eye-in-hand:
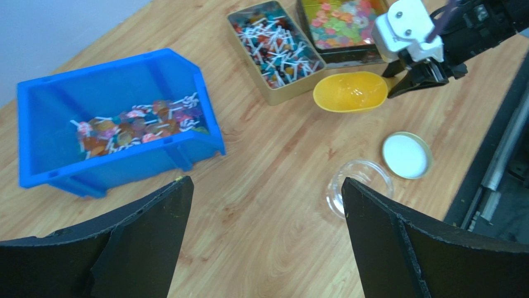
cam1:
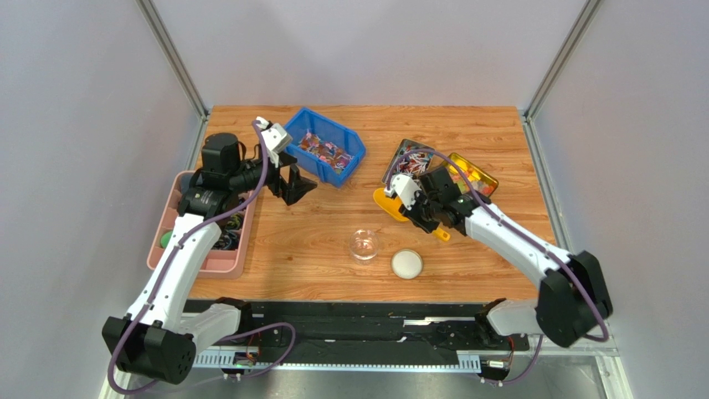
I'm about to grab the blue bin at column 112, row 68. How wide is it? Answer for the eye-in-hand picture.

0.174 m

